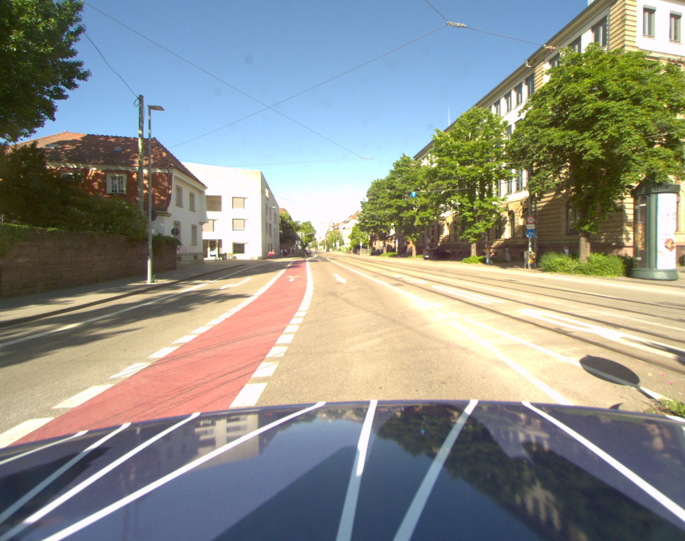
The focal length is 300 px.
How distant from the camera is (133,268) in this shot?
18.4 metres

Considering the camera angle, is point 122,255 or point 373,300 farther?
point 122,255

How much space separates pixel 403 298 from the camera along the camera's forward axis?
983 centimetres

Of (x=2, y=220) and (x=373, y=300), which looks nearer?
(x=373, y=300)

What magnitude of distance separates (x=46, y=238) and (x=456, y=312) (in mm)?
15165

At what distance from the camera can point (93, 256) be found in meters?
15.2

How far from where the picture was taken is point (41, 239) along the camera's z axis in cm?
1239

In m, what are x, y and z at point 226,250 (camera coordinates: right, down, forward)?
(-16.97, -3.18, 46.78)

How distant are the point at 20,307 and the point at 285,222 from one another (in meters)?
71.5

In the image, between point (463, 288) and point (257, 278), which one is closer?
point (463, 288)

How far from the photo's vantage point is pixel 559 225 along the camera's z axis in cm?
2308

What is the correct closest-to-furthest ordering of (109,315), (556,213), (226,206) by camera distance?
(109,315)
(556,213)
(226,206)

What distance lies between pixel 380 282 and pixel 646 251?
12.5 metres

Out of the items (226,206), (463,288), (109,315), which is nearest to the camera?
(109,315)

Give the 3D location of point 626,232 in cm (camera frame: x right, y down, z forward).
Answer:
(1937, -256, 1792)

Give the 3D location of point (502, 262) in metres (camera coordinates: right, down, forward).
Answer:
(15.43, -0.79, 26.70)

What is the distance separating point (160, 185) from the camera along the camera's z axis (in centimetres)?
2404

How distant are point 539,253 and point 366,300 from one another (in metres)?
23.3

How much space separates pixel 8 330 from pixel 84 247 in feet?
25.3

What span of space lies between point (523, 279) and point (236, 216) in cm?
4171

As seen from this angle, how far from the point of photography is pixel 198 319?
8.26m

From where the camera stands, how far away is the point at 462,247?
39.4 m

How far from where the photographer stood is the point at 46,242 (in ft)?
41.3
